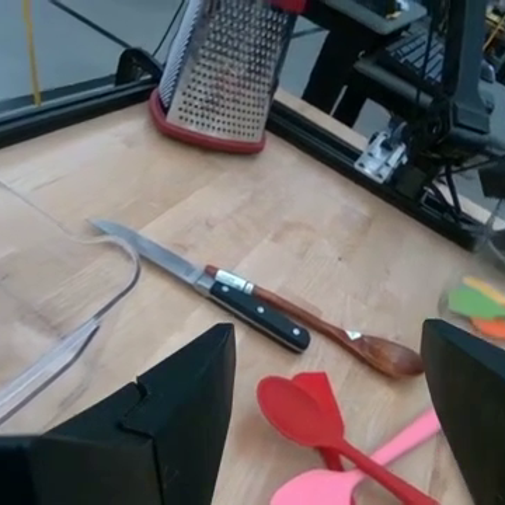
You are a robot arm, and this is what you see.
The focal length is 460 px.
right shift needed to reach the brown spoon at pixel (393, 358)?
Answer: yes
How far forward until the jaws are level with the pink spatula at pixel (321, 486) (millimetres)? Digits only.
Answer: 135
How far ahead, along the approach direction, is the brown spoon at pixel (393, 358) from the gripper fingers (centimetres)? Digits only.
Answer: 26.6
